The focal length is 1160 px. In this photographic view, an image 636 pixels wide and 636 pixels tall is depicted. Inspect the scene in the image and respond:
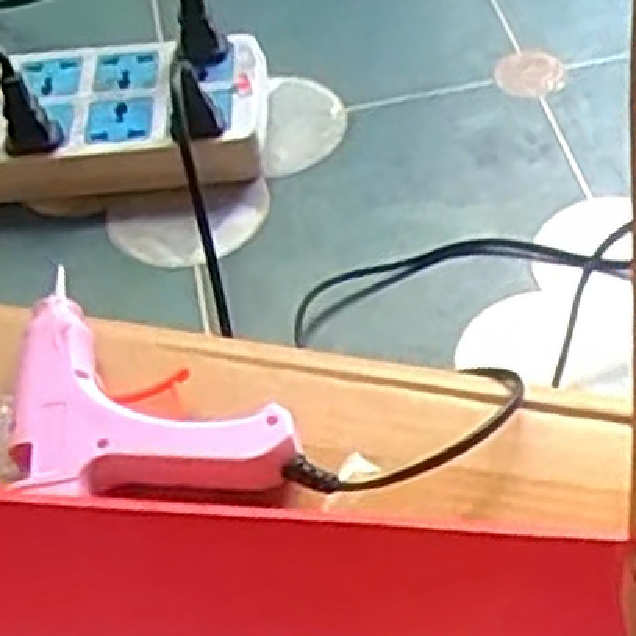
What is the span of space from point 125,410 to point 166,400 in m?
0.017

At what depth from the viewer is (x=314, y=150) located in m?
0.625

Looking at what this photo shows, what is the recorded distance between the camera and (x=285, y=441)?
0.421 meters

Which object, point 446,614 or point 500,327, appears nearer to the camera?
point 446,614

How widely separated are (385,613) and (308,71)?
403mm

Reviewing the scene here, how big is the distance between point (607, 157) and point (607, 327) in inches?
4.78

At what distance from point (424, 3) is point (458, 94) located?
0.275 feet

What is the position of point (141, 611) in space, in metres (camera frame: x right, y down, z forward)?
(-0.046, 0.077, 0.309)

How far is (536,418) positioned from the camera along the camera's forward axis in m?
0.439

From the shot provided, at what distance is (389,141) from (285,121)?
0.188 feet

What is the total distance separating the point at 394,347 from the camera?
0.534 metres

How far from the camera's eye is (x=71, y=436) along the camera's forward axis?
435mm

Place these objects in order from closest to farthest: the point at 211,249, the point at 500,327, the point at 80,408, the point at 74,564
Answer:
the point at 74,564 → the point at 80,408 → the point at 500,327 → the point at 211,249

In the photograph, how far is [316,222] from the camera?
0.588 metres

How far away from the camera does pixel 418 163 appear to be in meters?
0.610

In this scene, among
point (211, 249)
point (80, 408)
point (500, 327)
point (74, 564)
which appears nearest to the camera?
point (74, 564)

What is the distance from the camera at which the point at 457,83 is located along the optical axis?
0.647 metres

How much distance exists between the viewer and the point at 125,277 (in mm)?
579

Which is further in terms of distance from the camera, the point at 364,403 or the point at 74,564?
the point at 364,403

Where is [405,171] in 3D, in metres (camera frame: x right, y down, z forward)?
(0.046, -0.076, 0.605)

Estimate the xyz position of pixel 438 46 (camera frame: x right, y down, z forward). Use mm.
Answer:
(69, -155, 664)

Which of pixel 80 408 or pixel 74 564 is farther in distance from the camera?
pixel 80 408

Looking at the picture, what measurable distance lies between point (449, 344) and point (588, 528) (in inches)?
5.57
